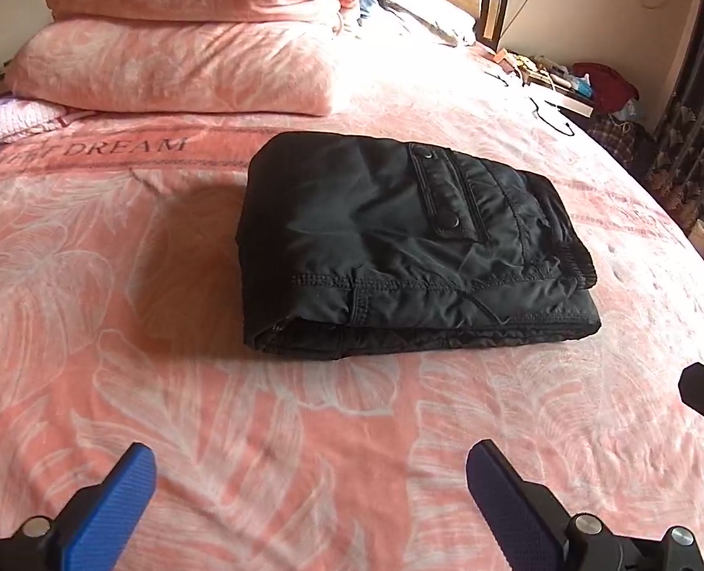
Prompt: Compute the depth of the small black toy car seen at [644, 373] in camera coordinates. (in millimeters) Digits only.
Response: can't see any small black toy car

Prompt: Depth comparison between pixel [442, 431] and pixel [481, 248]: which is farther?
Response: pixel [481, 248]

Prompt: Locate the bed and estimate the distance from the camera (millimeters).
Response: [59, 384], 224 mm

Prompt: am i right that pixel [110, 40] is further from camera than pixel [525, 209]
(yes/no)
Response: yes

